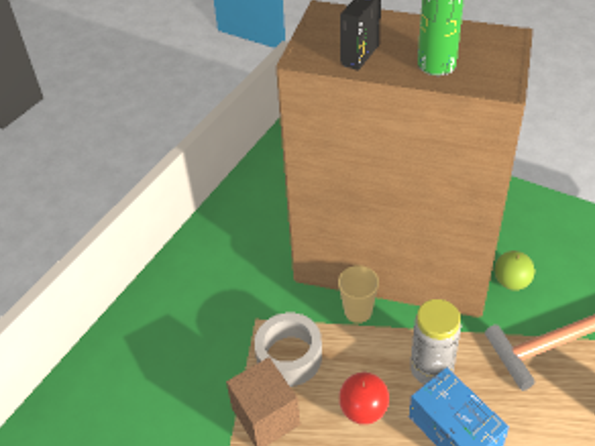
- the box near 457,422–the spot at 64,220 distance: 1.893 m
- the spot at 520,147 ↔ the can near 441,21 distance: 1.989 m
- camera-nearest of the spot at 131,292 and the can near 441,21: the can near 441,21
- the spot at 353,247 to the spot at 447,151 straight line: 0.279 m
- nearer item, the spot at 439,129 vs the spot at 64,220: the spot at 439,129
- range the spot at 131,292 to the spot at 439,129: 0.652 m
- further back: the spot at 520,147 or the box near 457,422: the spot at 520,147
